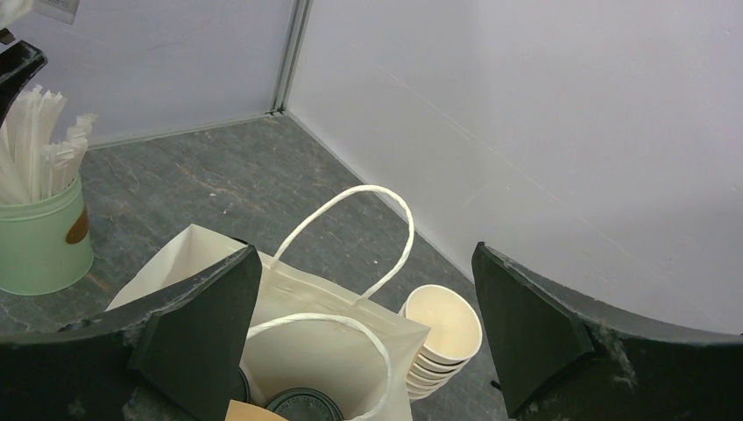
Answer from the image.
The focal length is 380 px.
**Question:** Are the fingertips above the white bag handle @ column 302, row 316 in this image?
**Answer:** yes

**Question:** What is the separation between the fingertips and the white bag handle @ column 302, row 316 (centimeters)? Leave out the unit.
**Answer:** 19.1

